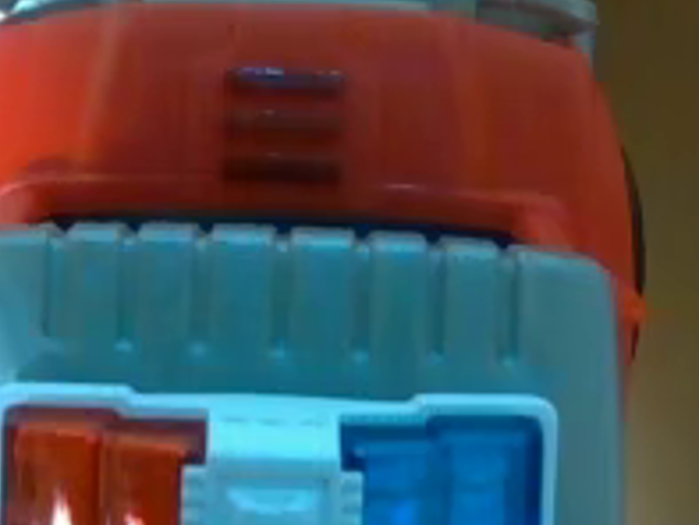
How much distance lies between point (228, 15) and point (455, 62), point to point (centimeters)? About 1.6 cm.
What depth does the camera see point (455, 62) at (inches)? I'd say 3.3 in.
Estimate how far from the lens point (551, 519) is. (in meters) 0.074 m or so.
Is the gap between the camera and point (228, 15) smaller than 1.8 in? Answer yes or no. No
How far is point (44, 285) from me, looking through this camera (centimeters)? 7.2 cm, roughly.
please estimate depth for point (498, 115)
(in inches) About 3.3 in.
